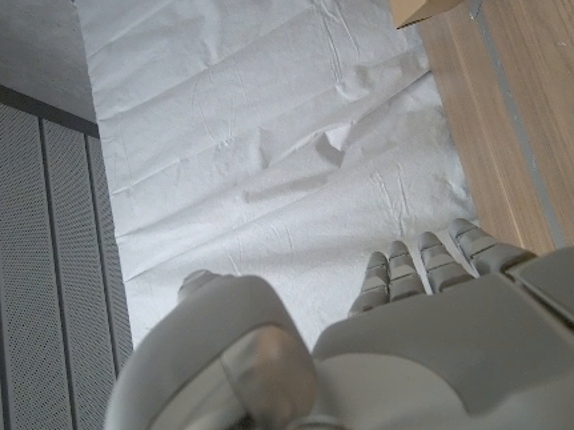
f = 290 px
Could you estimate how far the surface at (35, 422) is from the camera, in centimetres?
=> roughly 115.7 cm
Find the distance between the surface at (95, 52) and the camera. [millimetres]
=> roughly 962 mm
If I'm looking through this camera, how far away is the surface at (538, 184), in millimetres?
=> roughly 275 mm
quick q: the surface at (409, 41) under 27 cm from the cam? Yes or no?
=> no
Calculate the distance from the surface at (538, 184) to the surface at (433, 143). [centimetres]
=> roughly 32.4 cm
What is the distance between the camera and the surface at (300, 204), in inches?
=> roughly 26.0 in
